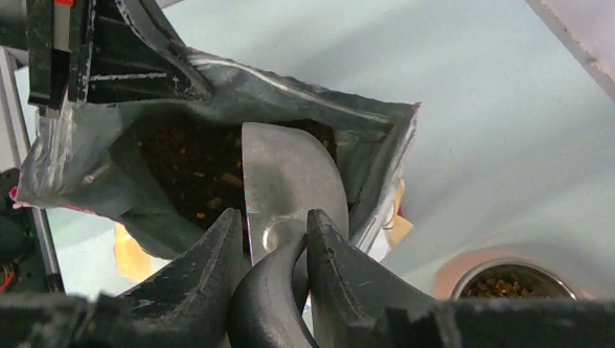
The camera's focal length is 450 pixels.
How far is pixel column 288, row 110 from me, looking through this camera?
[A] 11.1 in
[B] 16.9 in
A
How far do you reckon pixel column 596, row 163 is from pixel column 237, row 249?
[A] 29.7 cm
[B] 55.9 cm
B
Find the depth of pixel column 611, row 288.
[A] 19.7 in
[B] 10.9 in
A
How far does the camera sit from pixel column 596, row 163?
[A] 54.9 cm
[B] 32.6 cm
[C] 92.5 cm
A
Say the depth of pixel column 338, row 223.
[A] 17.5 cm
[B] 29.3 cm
A
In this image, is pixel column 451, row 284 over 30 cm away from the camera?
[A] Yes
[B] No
A
